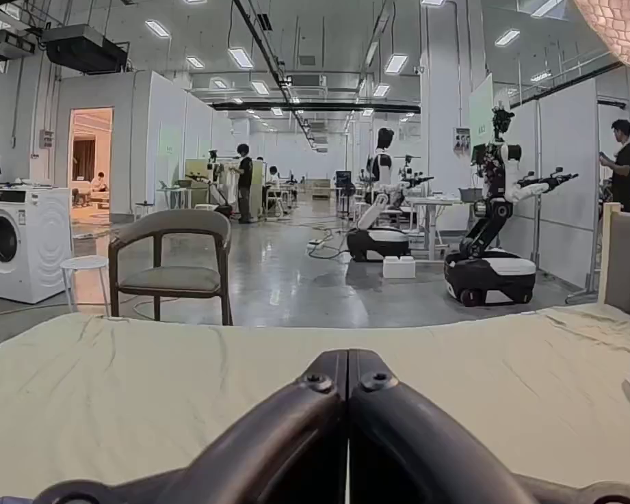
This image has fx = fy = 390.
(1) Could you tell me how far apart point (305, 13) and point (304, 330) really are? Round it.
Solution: 8.3 metres
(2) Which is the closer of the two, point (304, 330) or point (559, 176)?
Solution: point (304, 330)
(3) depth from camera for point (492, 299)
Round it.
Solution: 2.7 metres
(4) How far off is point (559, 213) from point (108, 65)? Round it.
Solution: 7.9 metres
